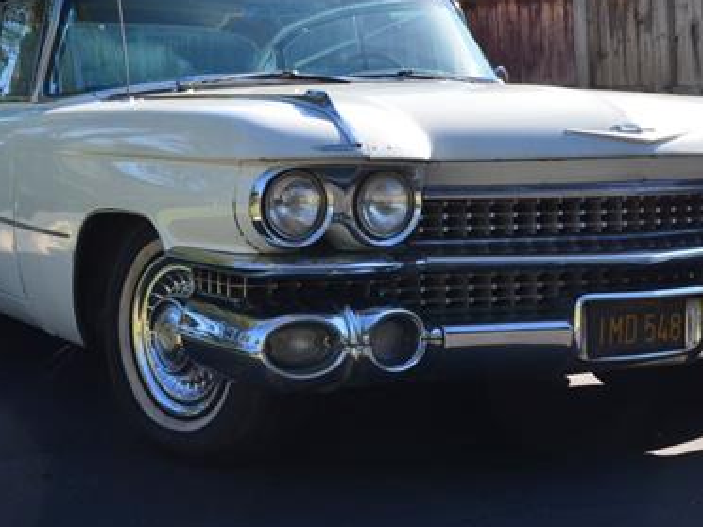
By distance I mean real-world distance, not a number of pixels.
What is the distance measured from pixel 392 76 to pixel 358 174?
1417mm

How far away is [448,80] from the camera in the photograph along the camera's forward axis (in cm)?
529

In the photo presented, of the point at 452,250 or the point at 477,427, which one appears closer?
the point at 452,250

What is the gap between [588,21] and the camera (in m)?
10.3

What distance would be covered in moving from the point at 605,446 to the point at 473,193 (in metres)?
1.13

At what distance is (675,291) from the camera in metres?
4.08

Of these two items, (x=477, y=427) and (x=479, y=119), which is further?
(x=477, y=427)

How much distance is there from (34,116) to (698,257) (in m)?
2.40

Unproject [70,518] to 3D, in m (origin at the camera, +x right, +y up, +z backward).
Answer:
(-0.78, -0.71, -4.01)

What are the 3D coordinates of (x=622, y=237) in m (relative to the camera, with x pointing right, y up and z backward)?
(0.80, 0.08, -4.17)

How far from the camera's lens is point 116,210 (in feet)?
14.5

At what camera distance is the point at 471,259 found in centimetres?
396

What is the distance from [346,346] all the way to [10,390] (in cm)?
233

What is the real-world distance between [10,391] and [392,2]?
2149mm

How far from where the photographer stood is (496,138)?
399cm

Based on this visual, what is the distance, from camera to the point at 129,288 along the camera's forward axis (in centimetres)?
455

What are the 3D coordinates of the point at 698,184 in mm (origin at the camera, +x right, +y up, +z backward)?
(1058, 242, -4305)

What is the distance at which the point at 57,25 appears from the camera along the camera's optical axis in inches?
209

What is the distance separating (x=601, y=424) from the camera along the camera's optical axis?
4904 millimetres

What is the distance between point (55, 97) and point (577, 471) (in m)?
2.33
